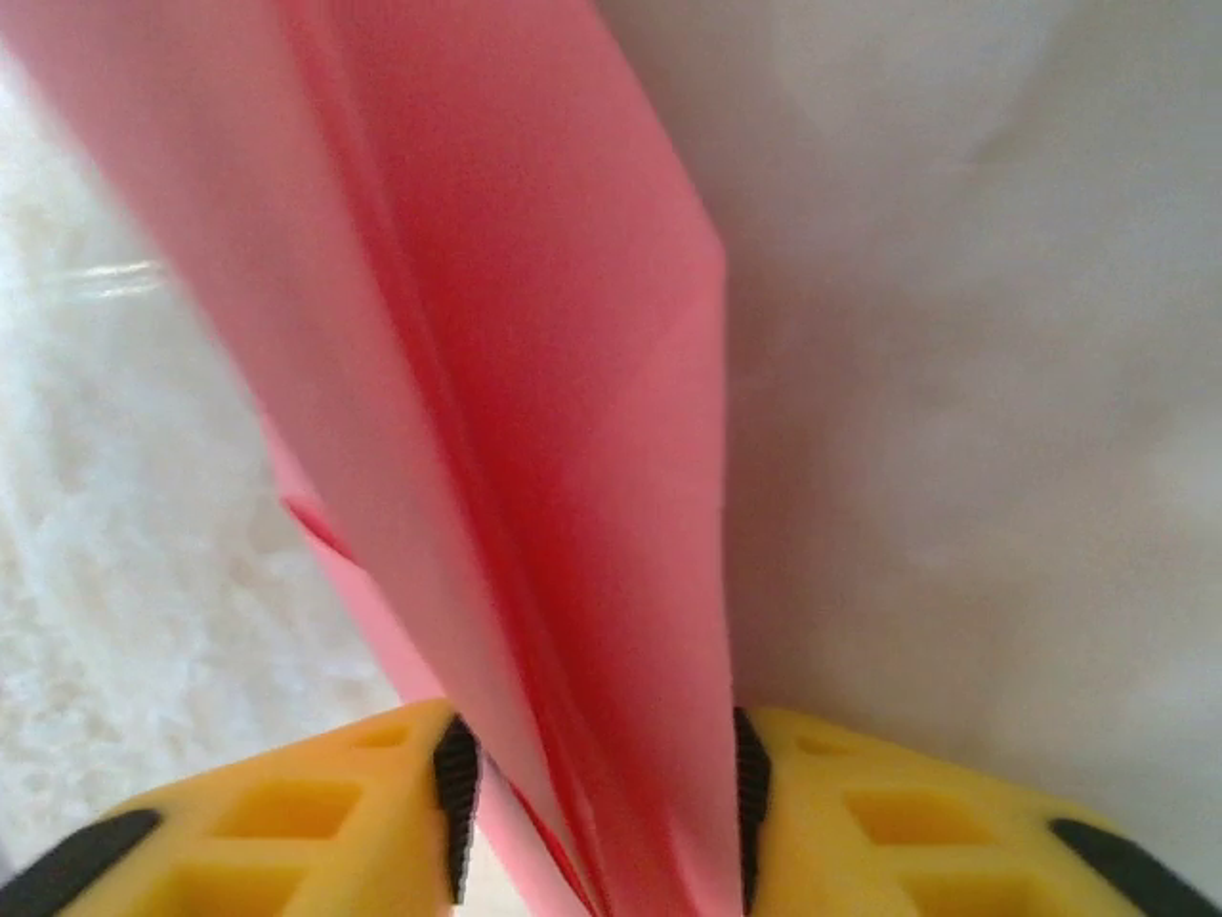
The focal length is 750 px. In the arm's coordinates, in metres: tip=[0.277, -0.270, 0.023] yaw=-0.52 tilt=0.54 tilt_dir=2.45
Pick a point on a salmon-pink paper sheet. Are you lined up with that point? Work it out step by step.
Salmon-pink paper sheet: pixel (426, 211)
Going straight down, the gripper lands at: (613, 729)
Error right in the picture ≈ -0.024 m
Error up in the picture ≈ 0.062 m
Picture right, in the arm's axes = (cos(yaw), sin(yaw)) = (cos(-0.52), sin(-0.52)) = (0.868, -0.497)
Picture up, in the arm's axes = (-sin(yaw), cos(yaw)) = (0.497, 0.868)
Move = error right × picture right + error up × picture up = -0.024 × (0.868, -0.497) + 0.062 × (0.497, 0.868) = (0.010, 0.066) m
New position = tip + move = (0.277, -0.270) + (0.010, 0.066) = (0.287, -0.204) m
Distance to move = √(0.010² + 0.066²) = 0.067 m
Lined up (within 0.02 m)? 0.067 ≥ 0.02, so no
